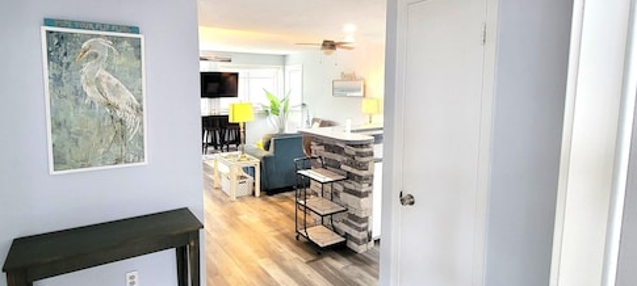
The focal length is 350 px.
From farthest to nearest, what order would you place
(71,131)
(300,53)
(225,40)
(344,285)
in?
(300,53), (225,40), (344,285), (71,131)

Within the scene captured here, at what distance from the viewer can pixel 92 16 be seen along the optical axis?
73.9 inches

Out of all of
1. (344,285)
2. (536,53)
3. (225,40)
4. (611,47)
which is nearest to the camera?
(611,47)

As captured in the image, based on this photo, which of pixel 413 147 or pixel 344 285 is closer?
pixel 413 147

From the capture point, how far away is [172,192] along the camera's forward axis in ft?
7.49

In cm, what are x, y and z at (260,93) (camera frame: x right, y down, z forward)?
(-145, -123, 868)

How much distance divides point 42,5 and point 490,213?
2.46m

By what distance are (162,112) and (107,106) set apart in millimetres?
305

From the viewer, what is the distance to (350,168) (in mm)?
3301

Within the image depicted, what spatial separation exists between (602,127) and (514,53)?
129cm

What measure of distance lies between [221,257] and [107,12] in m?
2.18

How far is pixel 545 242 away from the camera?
1.52m

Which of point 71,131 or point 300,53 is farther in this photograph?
point 300,53

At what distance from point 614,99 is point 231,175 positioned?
459 centimetres

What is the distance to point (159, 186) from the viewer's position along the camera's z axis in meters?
2.22

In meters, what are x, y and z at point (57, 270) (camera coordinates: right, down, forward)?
(-1.26, 0.62, 1.68)

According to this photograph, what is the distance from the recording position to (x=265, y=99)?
8.68 metres

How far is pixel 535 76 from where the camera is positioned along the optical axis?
1501 millimetres

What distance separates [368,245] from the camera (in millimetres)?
3438

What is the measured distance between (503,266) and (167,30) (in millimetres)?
2218

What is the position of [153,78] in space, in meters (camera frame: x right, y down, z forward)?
(-1.01, -0.40, 2.09)

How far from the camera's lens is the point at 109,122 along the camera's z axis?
198cm

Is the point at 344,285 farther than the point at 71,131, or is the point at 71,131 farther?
the point at 344,285
